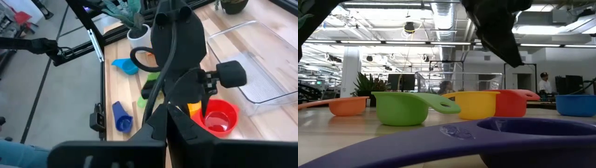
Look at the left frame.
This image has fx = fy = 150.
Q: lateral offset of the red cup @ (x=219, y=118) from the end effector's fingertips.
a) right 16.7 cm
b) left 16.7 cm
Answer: a
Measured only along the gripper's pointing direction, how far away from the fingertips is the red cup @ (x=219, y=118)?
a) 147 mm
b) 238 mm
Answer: b
